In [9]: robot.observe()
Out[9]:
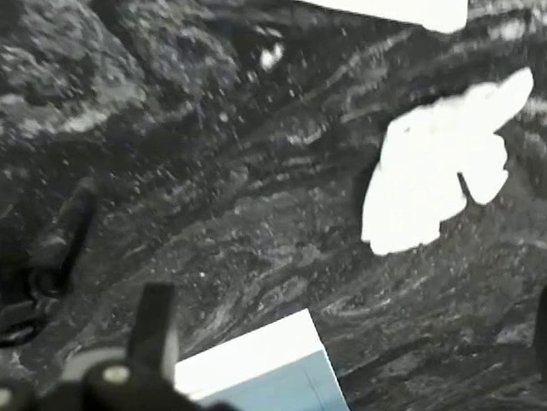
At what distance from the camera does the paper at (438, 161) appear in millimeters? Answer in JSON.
{"value_mm": 314}
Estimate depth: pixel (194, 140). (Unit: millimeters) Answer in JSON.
{"value_mm": 297}
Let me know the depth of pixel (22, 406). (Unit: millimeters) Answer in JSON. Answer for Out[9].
{"value_mm": 101}
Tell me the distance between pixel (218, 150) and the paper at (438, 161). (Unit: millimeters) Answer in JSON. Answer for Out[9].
{"value_mm": 101}
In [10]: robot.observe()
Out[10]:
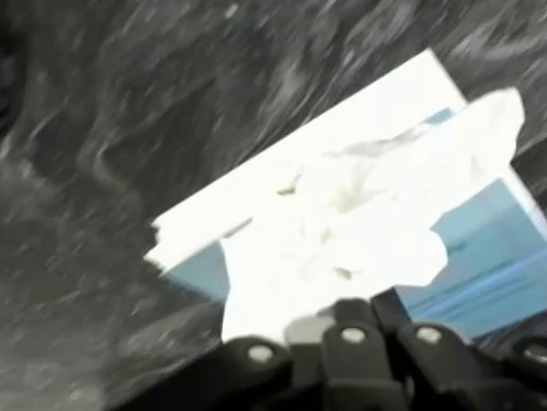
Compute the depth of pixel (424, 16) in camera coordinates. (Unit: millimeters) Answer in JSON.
{"value_mm": 262}
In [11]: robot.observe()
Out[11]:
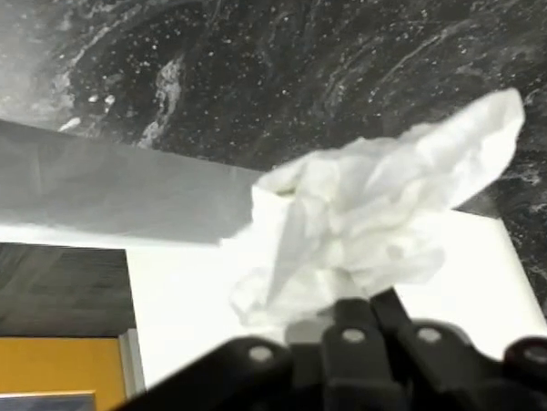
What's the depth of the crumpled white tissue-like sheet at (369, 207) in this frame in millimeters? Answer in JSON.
{"value_mm": 152}
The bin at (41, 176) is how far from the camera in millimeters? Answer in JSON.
{"value_mm": 586}
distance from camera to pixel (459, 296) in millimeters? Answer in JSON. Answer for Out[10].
{"value_mm": 451}
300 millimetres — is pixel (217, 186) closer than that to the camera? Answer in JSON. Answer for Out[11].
{"value": false}
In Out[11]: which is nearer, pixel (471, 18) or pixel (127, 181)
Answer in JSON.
{"value": "pixel (471, 18)"}
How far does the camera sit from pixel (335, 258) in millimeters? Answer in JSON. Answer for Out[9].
{"value_mm": 389}
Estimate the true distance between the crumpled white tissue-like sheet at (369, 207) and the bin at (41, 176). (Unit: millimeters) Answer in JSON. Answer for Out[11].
{"value_mm": 492}
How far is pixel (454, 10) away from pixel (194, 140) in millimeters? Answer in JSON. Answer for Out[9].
{"value_mm": 121}
